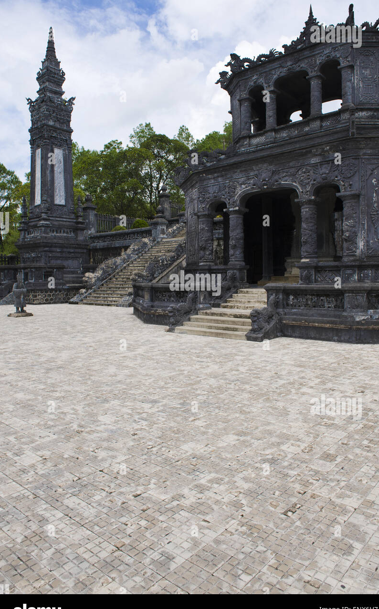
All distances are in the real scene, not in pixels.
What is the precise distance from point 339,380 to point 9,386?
493cm

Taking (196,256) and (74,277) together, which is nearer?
(196,256)

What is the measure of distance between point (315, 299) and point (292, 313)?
2.27 feet

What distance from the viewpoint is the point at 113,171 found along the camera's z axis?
4046 cm

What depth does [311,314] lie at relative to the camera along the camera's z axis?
10.2 m

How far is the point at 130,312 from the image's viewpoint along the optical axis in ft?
57.8

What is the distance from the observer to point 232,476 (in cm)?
338

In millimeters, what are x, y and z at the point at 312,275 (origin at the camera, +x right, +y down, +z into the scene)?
(3542, -846, 11787)

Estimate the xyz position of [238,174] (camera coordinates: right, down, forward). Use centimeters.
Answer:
(166, -434, 1375)

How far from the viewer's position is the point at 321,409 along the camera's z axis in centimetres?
490

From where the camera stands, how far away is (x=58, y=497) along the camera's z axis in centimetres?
312

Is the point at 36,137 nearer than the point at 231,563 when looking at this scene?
No

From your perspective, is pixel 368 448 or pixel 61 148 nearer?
pixel 368 448

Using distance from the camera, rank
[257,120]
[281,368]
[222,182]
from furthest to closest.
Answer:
[257,120]
[222,182]
[281,368]

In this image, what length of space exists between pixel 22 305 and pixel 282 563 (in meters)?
15.8

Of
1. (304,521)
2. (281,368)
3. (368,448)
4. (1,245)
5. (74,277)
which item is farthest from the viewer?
(1,245)

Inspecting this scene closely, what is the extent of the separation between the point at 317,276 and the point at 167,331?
4.60 m

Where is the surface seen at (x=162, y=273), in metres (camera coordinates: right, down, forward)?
(-1.25, -1.41, 18.77)

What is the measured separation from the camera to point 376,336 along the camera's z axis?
9234 mm

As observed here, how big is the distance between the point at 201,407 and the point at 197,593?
297cm

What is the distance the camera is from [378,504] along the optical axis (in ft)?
9.62

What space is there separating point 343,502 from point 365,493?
0.24 metres

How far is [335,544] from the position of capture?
2.51m
